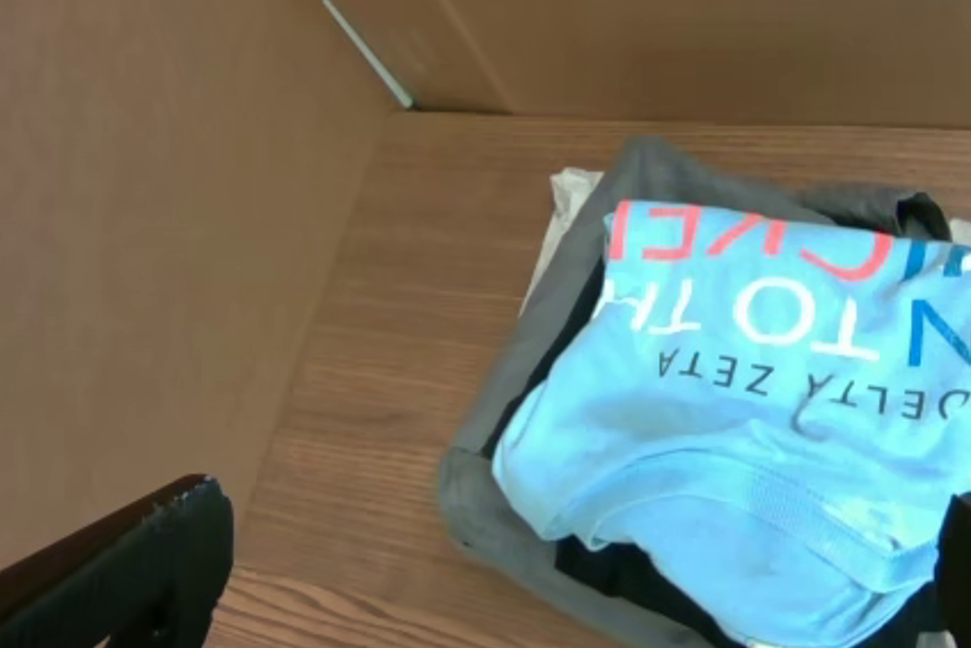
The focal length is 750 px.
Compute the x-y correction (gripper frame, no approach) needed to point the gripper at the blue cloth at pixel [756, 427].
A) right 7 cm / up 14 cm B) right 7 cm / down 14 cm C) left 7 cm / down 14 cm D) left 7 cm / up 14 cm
B) right 7 cm / down 14 cm

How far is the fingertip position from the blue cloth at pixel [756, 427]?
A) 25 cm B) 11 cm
A) 25 cm

